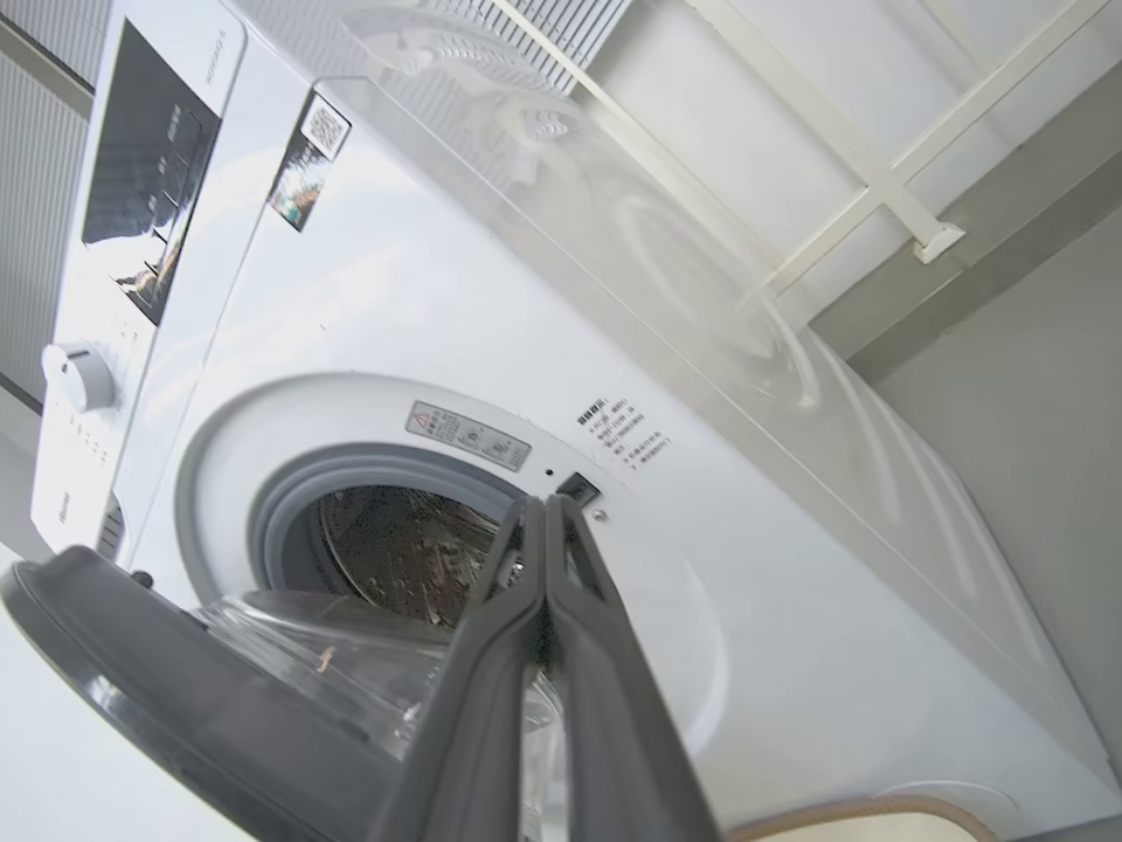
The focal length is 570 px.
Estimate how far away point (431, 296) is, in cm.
31.3
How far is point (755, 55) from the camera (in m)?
0.92
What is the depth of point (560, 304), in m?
0.30
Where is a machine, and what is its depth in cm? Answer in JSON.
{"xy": [409, 325], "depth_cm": 32.7}
